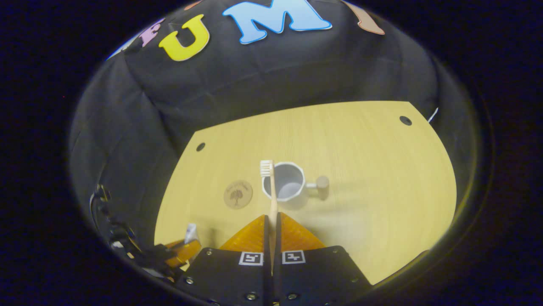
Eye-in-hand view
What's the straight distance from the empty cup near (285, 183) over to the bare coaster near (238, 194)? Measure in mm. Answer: 144
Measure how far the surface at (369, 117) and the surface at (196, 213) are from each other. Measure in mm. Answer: 703
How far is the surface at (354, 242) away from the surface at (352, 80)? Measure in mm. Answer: 620
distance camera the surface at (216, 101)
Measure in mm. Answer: 598
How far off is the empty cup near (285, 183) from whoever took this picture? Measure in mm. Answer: 309
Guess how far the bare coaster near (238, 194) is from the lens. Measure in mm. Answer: 359
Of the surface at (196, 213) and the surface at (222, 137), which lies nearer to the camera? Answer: surface at (196, 213)
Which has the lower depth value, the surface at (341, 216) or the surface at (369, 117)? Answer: surface at (341, 216)
